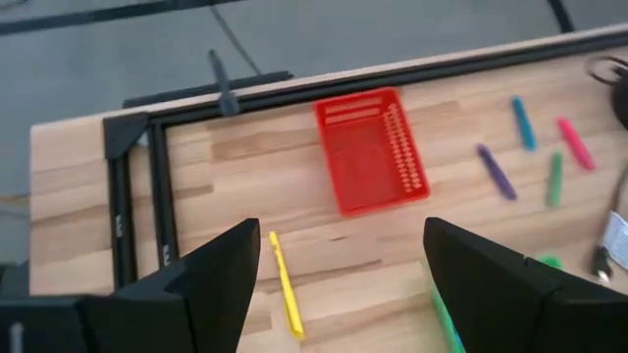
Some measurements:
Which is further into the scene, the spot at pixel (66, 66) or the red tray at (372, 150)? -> the spot at pixel (66, 66)
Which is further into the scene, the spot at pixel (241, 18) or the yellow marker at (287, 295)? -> the spot at pixel (241, 18)
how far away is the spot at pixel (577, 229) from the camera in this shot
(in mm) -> about 445 millimetres
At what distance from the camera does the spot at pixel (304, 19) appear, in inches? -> about 60.1 inches
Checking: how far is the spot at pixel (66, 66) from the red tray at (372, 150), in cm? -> about 158.6 centimetres
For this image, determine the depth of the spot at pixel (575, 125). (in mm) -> about 486 millimetres
